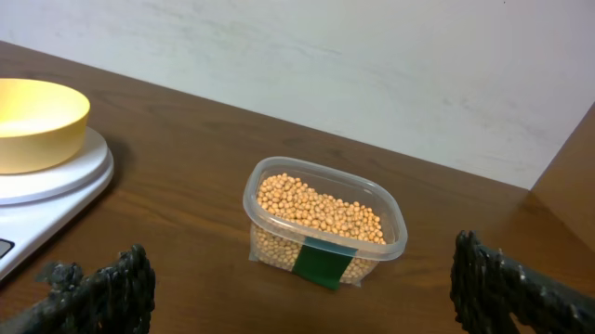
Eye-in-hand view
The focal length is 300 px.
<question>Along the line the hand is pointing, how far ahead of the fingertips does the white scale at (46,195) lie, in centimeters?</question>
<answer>approximately 15.4 cm</answer>
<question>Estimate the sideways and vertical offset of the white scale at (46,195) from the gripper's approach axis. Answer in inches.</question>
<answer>left by 8.6 in / down by 2.4 in</answer>
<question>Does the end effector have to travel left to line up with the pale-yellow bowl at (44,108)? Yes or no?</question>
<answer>yes</answer>
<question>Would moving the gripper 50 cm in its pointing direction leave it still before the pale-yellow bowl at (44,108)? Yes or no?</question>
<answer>no</answer>
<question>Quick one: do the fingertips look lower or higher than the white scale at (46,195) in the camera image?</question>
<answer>lower</answer>
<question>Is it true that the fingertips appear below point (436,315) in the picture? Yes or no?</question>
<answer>no</answer>
